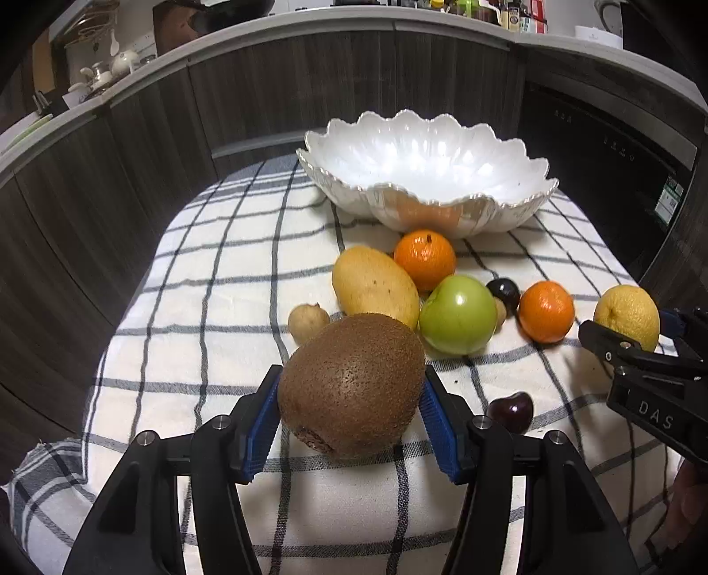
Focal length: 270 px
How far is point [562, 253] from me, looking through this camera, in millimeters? It's roughly 227 millimeters from the lens.
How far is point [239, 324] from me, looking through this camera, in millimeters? It's roughly 192 millimeters from the lens.
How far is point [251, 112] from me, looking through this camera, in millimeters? It's roughly 626 millimeters from the lens.
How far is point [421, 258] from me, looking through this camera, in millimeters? It's roughly 185 millimeters from the lens.
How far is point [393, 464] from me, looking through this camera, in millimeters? It's roughly 124 millimeters from the lens.
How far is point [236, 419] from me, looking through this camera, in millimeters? It's roughly 74 millimeters from the lens.
